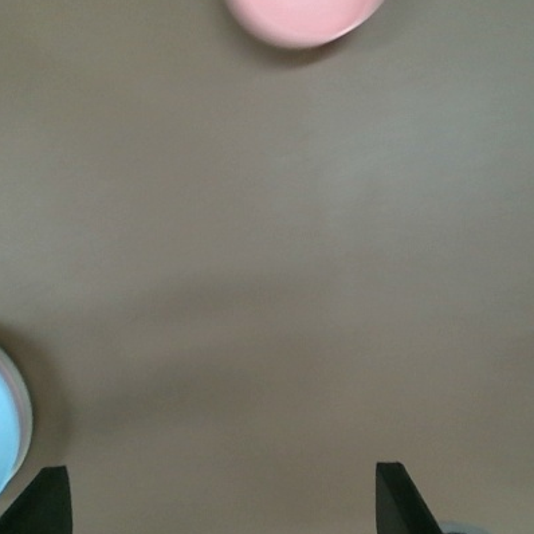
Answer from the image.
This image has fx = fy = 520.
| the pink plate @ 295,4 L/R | right |
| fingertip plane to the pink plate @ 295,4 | 34.0 centimetres |
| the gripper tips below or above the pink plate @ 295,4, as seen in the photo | below |
